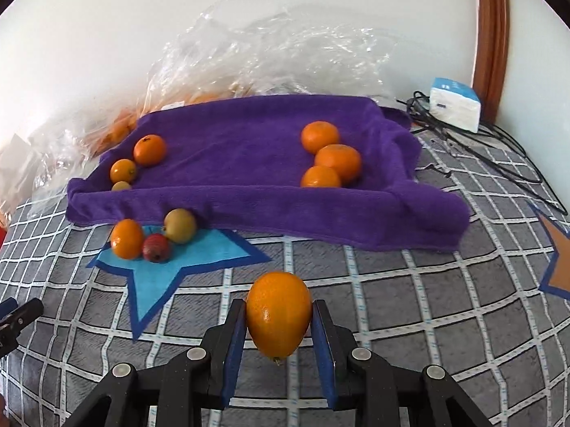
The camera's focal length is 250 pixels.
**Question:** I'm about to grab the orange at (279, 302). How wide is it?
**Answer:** My estimate is 0.028 m.

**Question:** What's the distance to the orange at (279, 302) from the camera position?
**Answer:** 0.100 m, roughly.

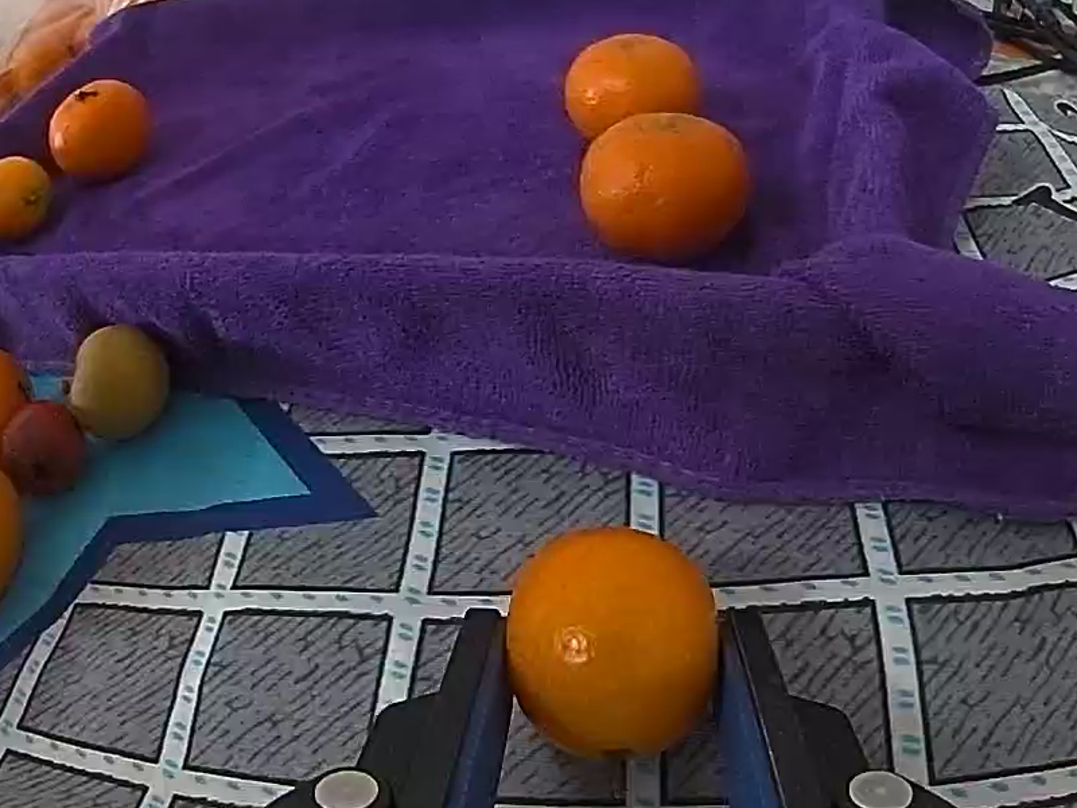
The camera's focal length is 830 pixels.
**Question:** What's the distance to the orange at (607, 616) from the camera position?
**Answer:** 0.104 m, roughly.

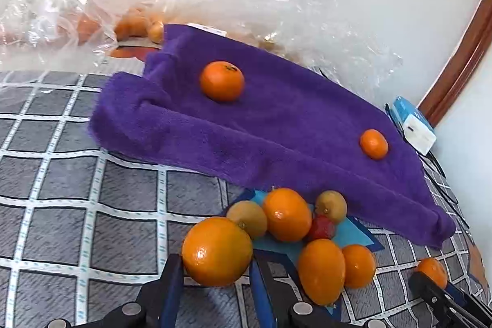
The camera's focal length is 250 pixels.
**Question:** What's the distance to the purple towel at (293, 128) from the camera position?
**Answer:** 0.245 m, roughly.

